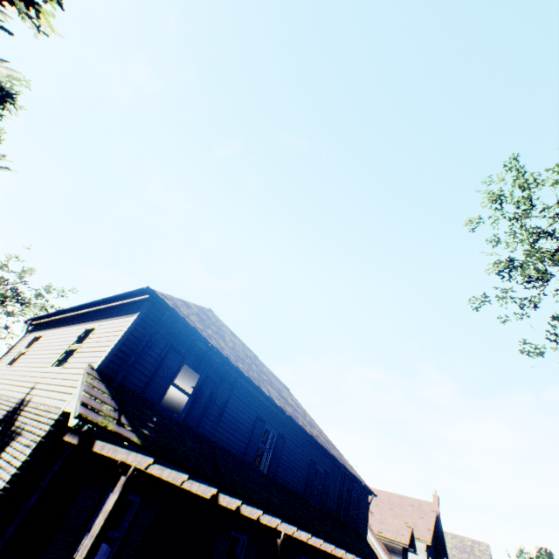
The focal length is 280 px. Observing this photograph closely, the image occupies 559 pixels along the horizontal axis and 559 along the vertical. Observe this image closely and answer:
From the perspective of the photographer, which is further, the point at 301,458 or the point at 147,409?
the point at 301,458

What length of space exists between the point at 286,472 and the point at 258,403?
11.9 feet

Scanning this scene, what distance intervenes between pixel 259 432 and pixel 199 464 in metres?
3.98

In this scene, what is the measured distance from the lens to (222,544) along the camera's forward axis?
29.6 feet

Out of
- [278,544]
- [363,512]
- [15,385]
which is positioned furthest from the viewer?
[363,512]

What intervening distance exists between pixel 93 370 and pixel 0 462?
2430mm

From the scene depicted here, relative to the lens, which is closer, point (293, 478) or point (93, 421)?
point (93, 421)

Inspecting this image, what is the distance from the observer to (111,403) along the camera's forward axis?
21.3ft

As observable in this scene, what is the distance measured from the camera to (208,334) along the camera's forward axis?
10438 mm

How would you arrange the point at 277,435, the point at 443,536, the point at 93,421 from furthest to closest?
1. the point at 443,536
2. the point at 277,435
3. the point at 93,421

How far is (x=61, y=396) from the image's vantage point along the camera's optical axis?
6852 millimetres

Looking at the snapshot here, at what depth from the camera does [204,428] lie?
30.3 ft

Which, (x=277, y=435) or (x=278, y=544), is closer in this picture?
(x=278, y=544)

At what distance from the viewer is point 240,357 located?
12.9 meters

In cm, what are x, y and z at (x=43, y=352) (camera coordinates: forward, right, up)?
(1014, -857, -265)

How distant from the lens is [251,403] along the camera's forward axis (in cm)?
1125

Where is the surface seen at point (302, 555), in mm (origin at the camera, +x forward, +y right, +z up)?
(12297, 1018, -12124)

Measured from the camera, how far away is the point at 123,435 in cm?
607

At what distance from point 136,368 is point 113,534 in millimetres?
3820

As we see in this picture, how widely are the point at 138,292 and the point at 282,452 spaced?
9373 mm

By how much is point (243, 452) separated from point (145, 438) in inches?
198

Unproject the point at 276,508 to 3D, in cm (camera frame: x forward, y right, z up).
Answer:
(977, -11, -802)

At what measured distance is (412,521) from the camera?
3131cm
